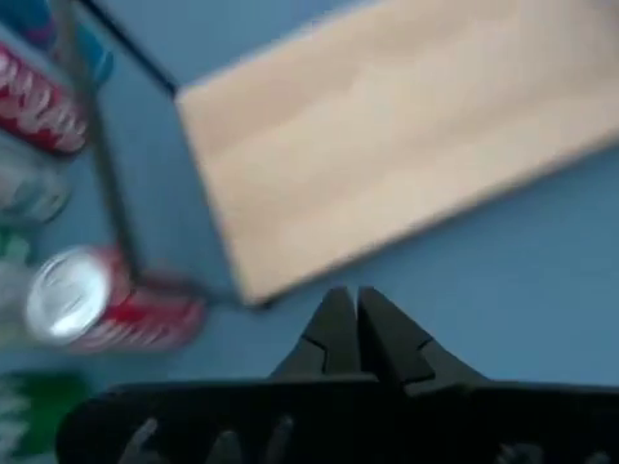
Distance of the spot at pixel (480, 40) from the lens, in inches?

12.5 inches

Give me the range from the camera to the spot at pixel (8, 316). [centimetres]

25.1 centimetres

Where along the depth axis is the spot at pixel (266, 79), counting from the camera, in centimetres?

35.2 centimetres

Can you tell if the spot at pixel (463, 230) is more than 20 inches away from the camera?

no

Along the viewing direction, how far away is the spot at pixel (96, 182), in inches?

16.5 inches

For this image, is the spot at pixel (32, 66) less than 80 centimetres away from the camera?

yes

